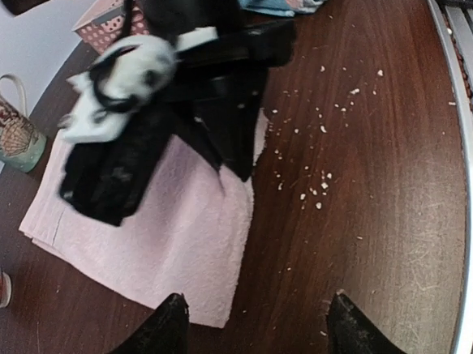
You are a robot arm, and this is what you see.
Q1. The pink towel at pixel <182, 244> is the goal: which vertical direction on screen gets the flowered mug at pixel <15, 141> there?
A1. down

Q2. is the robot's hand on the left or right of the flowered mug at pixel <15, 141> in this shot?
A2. right

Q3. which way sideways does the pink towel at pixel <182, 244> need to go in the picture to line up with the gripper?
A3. right

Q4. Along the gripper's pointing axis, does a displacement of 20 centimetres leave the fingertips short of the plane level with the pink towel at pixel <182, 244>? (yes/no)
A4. no

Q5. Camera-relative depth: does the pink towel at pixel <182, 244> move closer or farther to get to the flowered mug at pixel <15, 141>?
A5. farther

